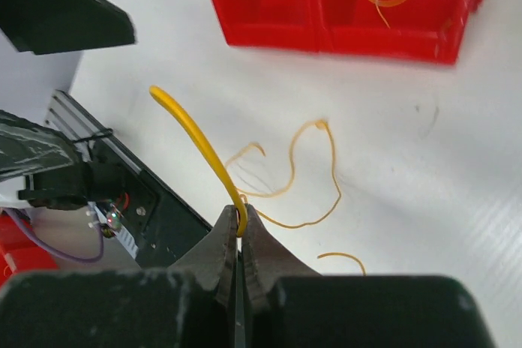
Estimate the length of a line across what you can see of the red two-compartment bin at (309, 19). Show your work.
Actual size: about 23.6 cm
Edges: (221, 26), (465, 26)
Apparent size = 465 - 221 = 244 px
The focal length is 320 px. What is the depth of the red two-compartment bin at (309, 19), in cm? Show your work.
Distance from the camera = focal length * actual size / apparent size = 320 * 23.6 / 244 = 31.0 cm
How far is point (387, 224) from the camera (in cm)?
30.6
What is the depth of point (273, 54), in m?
0.385
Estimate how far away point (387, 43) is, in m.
0.276
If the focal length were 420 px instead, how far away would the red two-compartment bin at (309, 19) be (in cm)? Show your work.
Distance from the camera = focal length * actual size / apparent size = 420 * 23.6 / 244 = 40.6 cm
